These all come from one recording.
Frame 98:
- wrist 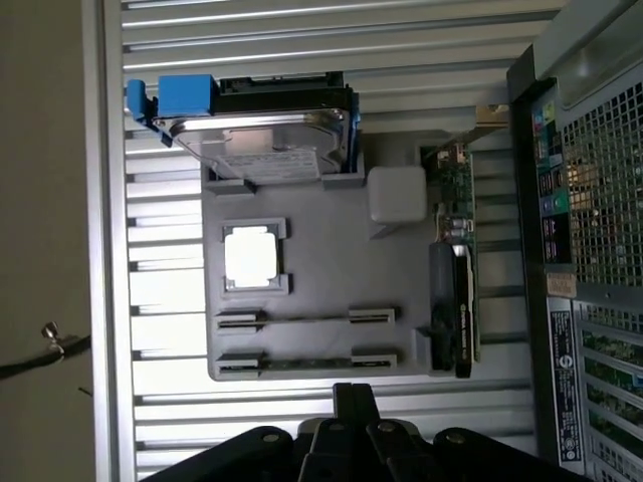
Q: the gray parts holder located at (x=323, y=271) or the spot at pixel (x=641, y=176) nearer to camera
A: spot at pixel (x=641, y=176)
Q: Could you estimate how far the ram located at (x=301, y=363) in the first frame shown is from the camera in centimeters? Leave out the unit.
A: 33.6
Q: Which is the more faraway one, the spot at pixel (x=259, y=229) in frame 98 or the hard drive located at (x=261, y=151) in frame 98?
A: spot at pixel (x=259, y=229) in frame 98
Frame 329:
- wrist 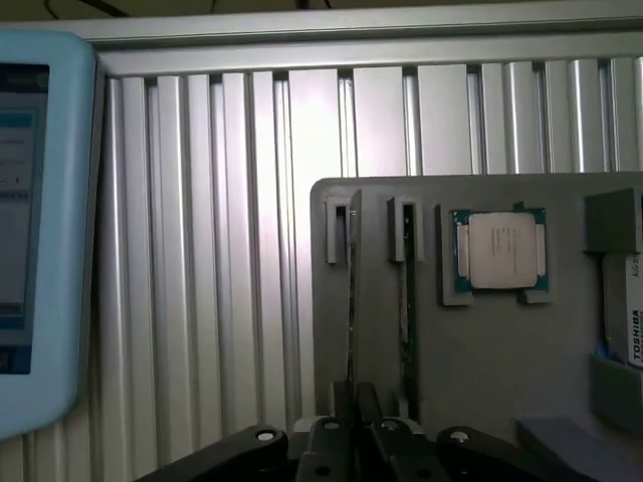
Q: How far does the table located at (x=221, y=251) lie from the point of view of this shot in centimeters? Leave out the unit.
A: 24.1
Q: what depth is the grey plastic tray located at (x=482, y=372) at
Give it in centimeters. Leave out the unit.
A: 23.1
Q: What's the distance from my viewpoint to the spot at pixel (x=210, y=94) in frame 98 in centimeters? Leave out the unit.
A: 19.2
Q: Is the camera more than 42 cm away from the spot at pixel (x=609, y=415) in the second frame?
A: No
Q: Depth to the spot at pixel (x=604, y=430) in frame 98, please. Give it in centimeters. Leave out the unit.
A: 28.7
